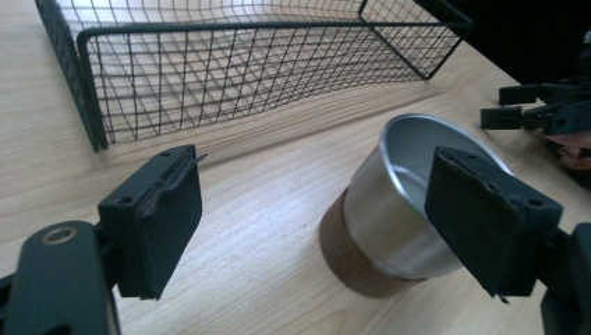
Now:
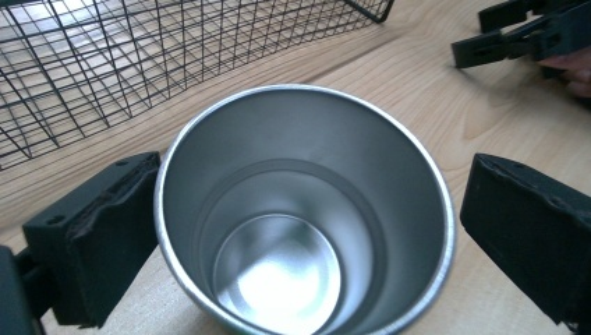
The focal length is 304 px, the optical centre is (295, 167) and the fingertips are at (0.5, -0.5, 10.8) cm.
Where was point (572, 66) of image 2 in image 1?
[568, 143]
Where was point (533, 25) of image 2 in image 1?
[546, 109]
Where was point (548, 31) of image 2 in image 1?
[558, 115]
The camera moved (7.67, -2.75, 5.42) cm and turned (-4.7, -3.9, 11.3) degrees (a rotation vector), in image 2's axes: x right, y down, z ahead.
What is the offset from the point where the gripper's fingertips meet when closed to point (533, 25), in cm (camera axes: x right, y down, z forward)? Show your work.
Same point in image 1: (546, 109)
Lens distortion: small
Corrected for the turn = (546, 109) rotated by (4.7, 3.9, -11.3) degrees = (570, 23)
Shift in x = 570 − 533 = 37 px
Pixels from centre = 570 − 295 = 275 px
Depth = (focal length × move right − pixels from centre × move ahead) ÷ shift = (304 × 7.67 − 275 × 5.42) ÷ 37 = (2331.68 − 1490.5) ÷ 37 = 841.18 ÷ 37 = 22.7 cm
Right of the camera ≈ 18.0 cm
Down from the camera ≈ -10.7 cm
Offset = (right, down, depth) − fingertips = (18.0, -10.7, 22.7) − (0.5, -0.5, 10.8) = (17.5, -10.2, 11.9) cm
Would closing now pinch that exact spot? no
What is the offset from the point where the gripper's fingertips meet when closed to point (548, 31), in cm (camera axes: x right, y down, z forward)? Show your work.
Same point in image 1: (558, 115)
Lens distortion: small
Corrected for the turn = (558, 115) rotated by (4.7, 3.9, -11.3) degrees = (584, 27)
Shift in x = 584 − 548 = 36 px
Pixels from centre = 584 − 295 = 289 px
Depth = (focal length × move right − pixels from centre × move ahead) ÷ shift = (304 × 7.67 − 289 × 5.42) ÷ 36 = (2331.68 − 1566.38) ÷ 36 = 765.3 ÷ 36 = 21.3 cm
Right of the camera ≈ 18.0 cm
Down from the camera ≈ -9.7 cm
Offset = (right, down, depth) − fingertips = (18.0, -9.7, 21.3) − (0.5, -0.5, 10.8) = (17.5, -9.2, 10.5) cm
Would closing now pinch that exact spot? no
